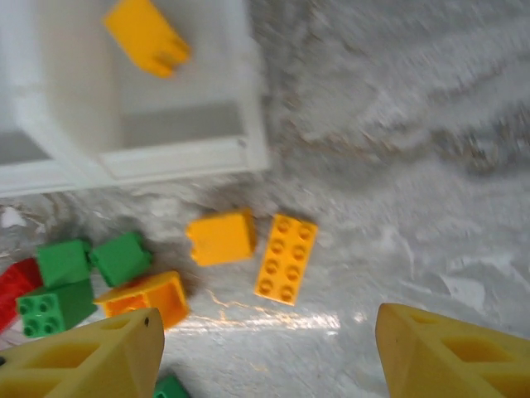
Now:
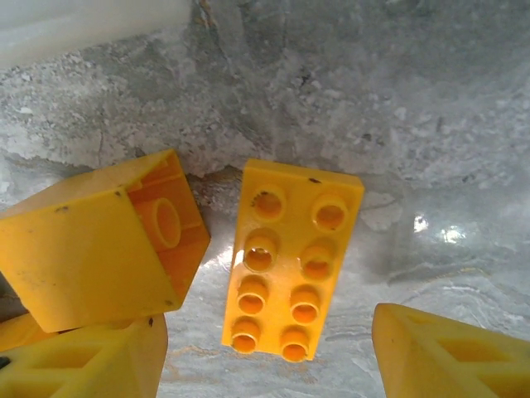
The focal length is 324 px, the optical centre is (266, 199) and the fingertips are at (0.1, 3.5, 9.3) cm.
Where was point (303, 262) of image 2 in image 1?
[293, 253]
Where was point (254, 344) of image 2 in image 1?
[269, 292]
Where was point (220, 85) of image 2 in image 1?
[270, 185]
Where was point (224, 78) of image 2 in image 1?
[272, 183]
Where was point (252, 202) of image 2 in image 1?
[276, 228]
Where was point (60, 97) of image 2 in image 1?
[212, 182]
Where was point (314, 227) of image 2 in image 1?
[299, 239]
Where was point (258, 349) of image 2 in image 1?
[270, 297]
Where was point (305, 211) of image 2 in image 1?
[296, 233]
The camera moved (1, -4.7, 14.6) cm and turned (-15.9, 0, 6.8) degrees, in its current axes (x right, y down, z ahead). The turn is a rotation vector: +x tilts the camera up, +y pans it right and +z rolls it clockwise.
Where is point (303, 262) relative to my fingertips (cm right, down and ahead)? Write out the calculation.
Match in image 1: (293, 253)
Lens distortion: small
With the camera's turn undone = (293, 253) rotated by (15.9, 0, -6.8) degrees = (294, 159)
Shift in y = 159 − 262 = -103 px
Pixels from centre = 159 − 199 = -40 px
Depth = (focal length × move down − pixels from centre × move ahead) / shift = (324 × (-4.7) − (-40) × 14.6) / (-103) = (-1522.8 − (-584)) / (-103) = -938.8 / (-103) = 9.1 cm
Right of the camera = (x − centre x) × depth / focal length = (303 − 266) × 9.1 / 324 = 1.0 cm
Down from the camera = (y − centre y) × depth / focal length = (262 − 199) × 9.1 / 324 = 1.8 cm
Offset = (right, down, depth) − fingertips = (1.0, 1.8, 9.1) − (0.1, 3.5, 9.3) = (0.9, -1.7, -0.2) cm
Between the fingers? maybe
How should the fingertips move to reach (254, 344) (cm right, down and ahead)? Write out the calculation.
Match in image 1: (269, 292)
Lens distortion: small
With the camera's turn undone = (269, 292) rotated by (15.9, 0, -6.8) degrees = (274, 199)
Shift in y = 199 − 344 = -145 px
Pixels from centre = 199 − 199 = 0 px
Depth = (focal length × move down − pixels from centre × move ahead) / shift = (324 × (-4.7) − 0 × 14.6) / (-145) = (-1522.8 − 0) / (-145) = -1522.8 / (-145) = 10.5 cm
Right of the camera = (x − centre x) × depth / focal length = (254 − 266) × 10.5 / 324 = -0.4 cm
Down from the camera = (y − centre y) × depth / focal length = (344 − 199) × 10.5 / 324 = 4.7 cm
Offset = (right, down, depth) − fingertips = (-0.4, 4.7, 10.5) − (0.1, 3.5, 9.3) = (-0.5, 1.2, 1.2) cm
Between the fingers? maybe
